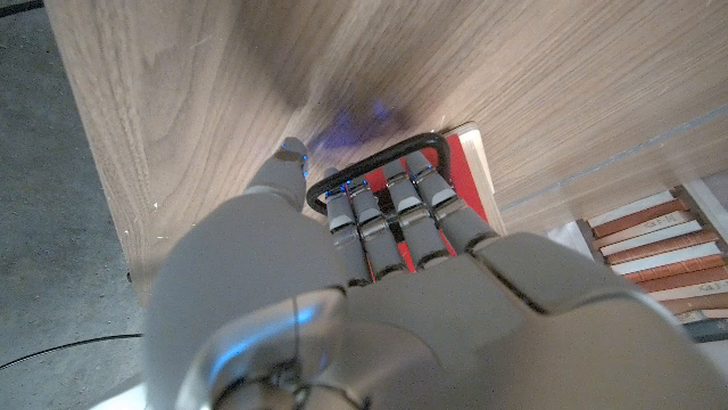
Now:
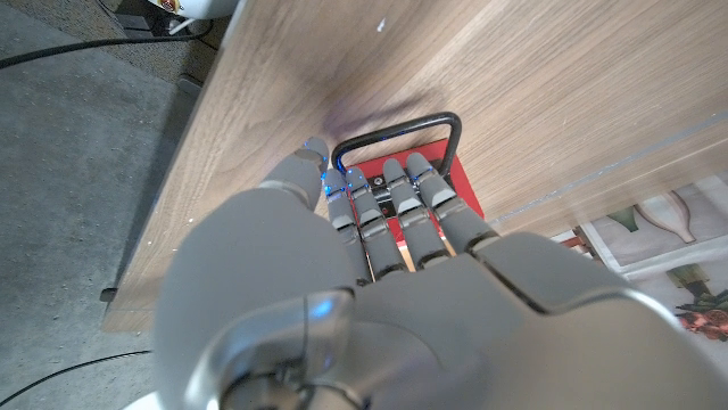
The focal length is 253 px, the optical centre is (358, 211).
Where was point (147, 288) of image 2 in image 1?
[157, 274]
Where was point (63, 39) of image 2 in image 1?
hidden
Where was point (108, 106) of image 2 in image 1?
hidden
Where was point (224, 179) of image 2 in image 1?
[164, 151]
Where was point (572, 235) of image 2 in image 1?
[667, 198]
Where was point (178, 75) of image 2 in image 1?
hidden
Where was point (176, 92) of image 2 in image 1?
hidden
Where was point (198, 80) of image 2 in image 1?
hidden
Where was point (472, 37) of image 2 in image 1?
out of view
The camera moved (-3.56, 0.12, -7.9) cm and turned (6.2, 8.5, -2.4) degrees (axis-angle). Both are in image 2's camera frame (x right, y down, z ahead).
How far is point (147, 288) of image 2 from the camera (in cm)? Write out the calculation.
In image 1: (157, 274)
Lens distortion: small
Corrected for the turn = (157, 274) rotated by (-6.2, -8.5, 2.4) degrees = (74, 305)
Disparity in x = 74 - 147 = -73 px
Pixels from centre = 74 - 358 = -284 px
Depth = (focal length × move right - pixels from centre × move ahead) / disparity = (253 × (-3.56) - (-284) × (-7.9)) / (-73) = (-900.68 - 2243.6) / (-73) = -3144.28 / (-73) = 43.1 cm
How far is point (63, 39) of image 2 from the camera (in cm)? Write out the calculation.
In image 1: hidden, so can't triangulate
Estimated depth ≈ 77.4 cm
